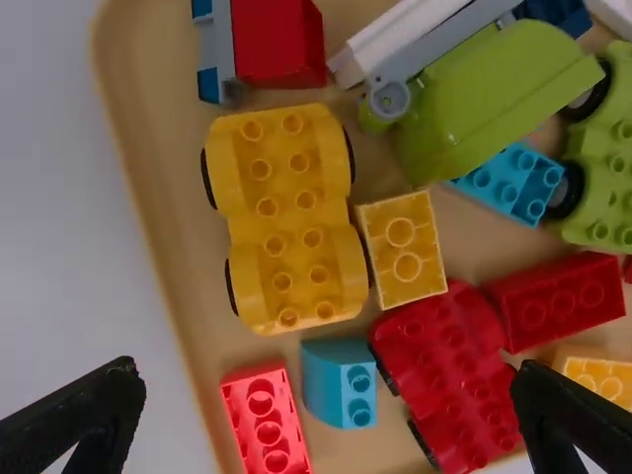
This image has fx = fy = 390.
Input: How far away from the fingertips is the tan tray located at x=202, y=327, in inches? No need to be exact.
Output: About 4 inches
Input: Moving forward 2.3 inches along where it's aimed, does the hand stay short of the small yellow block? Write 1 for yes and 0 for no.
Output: 1
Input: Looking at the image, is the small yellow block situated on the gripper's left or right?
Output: Right
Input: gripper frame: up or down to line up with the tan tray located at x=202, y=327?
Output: Down
